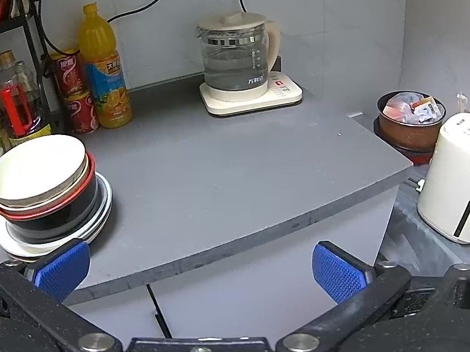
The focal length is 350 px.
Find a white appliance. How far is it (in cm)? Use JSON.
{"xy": [463, 195], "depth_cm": 58.8}
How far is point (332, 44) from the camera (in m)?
0.961
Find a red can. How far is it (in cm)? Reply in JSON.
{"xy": [82, 111], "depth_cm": 74.9}
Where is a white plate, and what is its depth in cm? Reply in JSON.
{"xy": [20, 249], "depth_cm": 43.4}
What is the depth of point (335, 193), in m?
0.515
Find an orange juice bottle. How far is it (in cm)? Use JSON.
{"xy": [97, 44], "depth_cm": 67.4}
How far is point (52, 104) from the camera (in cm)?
78.6
